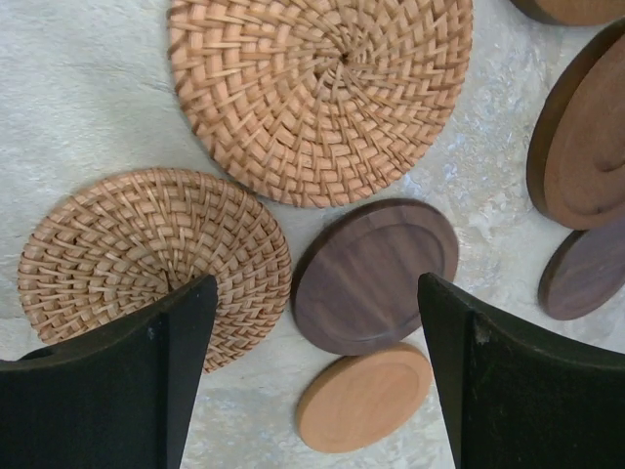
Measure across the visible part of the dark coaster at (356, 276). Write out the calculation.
Physical span ~ 8.7 cm
Edges: (321, 348), (423, 203)
Apparent span = sqrt((423 - 321)**2 + (348 - 203)**2) = 177 px
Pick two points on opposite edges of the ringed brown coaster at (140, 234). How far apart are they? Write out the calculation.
Physical span ~ 9.2 cm
Edges: (29, 241), (290, 286)
Apparent span = sqrt((290 - 29)**2 + (286 - 241)**2) = 265 px
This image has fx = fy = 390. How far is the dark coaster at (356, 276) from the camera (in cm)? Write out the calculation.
Distance from the camera = focal length * physical span / apparent span = 390 * 8.7 / 177 = 19.2 cm
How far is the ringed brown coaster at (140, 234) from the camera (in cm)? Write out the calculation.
Distance from the camera = focal length * physical span / apparent span = 390 * 9.2 / 265 = 13.5 cm
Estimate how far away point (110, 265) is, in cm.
13.4
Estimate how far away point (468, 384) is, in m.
0.100
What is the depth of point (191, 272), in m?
0.145
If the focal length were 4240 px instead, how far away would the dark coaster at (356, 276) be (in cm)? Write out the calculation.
Distance from the camera = focal length * physical span / apparent span = 4240 * 8.7 / 177 = 208.4 cm
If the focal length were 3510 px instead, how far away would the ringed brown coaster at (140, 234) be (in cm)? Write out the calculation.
Distance from the camera = focal length * physical span / apparent span = 3510 * 9.2 / 265 = 121.9 cm
